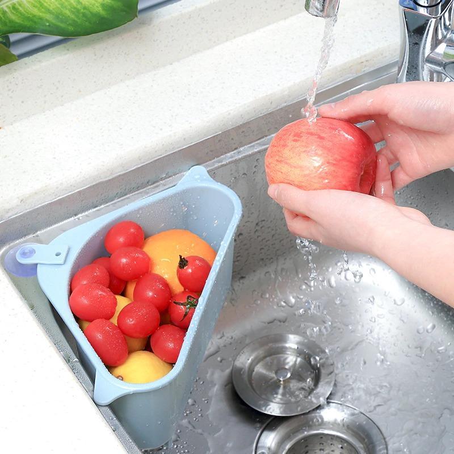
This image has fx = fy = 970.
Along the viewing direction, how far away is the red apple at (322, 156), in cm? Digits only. 71.8
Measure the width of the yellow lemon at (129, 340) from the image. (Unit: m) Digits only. 0.054
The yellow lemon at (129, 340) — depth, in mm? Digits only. 719
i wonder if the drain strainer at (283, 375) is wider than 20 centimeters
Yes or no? no
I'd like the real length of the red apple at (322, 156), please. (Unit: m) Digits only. 0.081
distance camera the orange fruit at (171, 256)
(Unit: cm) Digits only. 77.2
